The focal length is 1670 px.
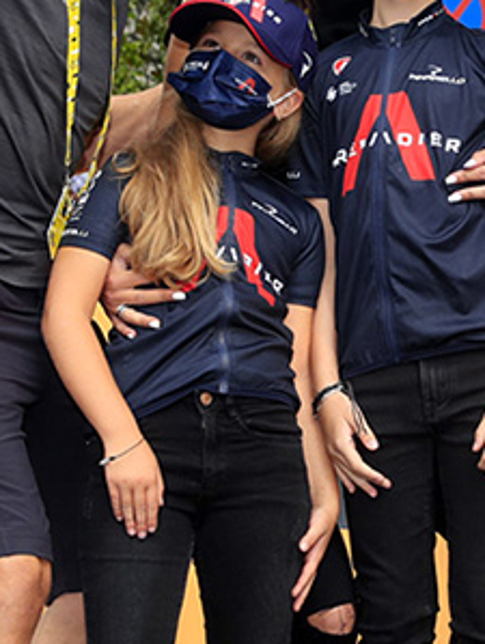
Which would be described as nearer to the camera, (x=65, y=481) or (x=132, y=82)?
(x=65, y=481)

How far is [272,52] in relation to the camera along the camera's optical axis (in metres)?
3.30

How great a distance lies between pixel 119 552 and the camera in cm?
312

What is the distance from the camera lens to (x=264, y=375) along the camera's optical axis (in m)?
3.23

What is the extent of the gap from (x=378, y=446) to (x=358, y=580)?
0.28 metres

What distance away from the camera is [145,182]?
326cm

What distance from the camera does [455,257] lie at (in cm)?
333

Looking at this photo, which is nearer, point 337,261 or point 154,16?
point 337,261

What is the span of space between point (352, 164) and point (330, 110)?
138 millimetres

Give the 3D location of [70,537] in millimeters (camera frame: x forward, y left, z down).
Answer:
(3494, 360, 451)

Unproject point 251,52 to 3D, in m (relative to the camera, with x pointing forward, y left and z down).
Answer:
(3.38, -0.02, -0.54)

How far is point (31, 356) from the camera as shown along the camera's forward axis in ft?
10.7

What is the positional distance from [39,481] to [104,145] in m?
0.75

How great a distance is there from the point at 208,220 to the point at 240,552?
25.5 inches

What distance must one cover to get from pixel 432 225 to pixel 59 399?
833 millimetres

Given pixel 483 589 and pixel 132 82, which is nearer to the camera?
pixel 483 589

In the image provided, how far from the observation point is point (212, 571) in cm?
323

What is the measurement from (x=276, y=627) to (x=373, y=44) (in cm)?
123

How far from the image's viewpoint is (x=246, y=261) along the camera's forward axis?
10.8 feet

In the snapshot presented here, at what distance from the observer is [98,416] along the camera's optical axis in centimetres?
312

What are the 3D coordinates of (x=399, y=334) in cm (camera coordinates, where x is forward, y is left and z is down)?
(333, -32, 3)
